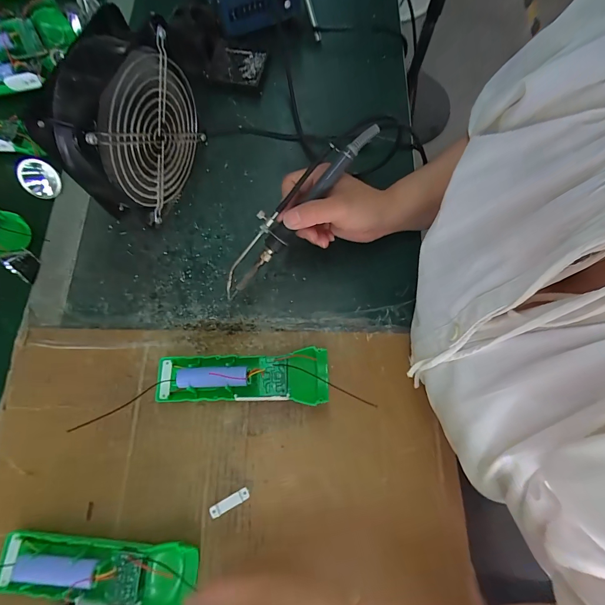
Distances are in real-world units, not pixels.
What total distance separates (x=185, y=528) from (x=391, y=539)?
6.93 inches

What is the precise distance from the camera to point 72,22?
38.4cm

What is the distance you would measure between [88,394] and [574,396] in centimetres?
38.4

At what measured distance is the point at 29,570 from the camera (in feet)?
0.867

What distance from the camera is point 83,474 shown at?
31.0cm

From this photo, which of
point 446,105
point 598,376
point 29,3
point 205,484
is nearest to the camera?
point 598,376

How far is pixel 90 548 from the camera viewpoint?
0.902 ft

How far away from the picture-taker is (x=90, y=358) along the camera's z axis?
1.106ft

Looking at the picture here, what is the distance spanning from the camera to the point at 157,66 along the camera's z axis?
27.7 cm

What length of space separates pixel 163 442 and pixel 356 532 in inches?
7.48

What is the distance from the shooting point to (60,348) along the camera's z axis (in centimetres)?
33.7

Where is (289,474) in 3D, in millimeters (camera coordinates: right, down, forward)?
(-12, 157, 310)

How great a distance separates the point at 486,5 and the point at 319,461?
1214 mm

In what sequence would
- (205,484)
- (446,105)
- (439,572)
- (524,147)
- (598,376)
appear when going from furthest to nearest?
(446,105) → (205,484) → (439,572) → (524,147) → (598,376)

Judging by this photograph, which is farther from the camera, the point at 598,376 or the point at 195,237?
the point at 195,237

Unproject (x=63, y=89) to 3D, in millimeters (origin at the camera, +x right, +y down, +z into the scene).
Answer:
(-176, -157, 250)

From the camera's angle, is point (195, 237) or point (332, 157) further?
point (195, 237)

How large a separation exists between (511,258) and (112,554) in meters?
0.371

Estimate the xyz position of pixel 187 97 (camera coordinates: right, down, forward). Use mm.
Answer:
(-113, -201, 333)

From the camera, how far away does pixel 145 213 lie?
36.9 centimetres

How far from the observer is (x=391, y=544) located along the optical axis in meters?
0.278

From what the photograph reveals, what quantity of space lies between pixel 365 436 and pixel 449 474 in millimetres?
76
